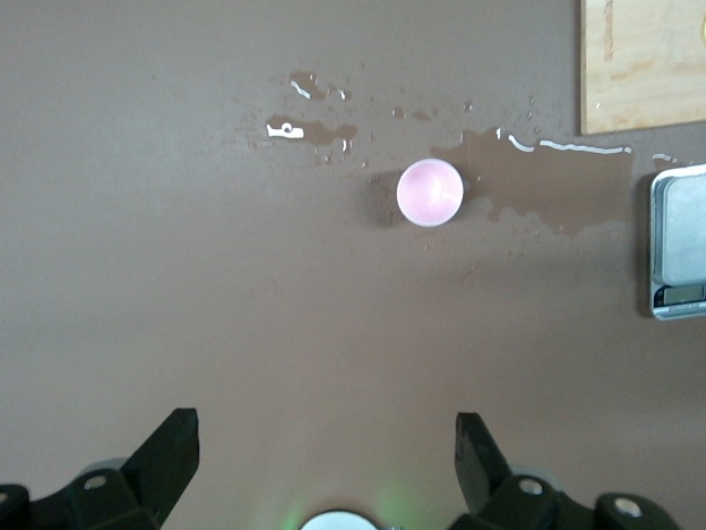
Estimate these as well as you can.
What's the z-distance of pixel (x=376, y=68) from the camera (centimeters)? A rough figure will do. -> ~56 cm
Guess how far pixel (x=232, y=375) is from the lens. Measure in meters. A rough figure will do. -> ~0.66 m
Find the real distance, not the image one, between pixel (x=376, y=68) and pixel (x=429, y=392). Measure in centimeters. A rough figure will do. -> ~46 cm
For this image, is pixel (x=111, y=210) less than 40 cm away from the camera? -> no
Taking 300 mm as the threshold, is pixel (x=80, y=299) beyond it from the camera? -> yes
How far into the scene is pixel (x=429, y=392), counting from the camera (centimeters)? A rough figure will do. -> ~66 cm
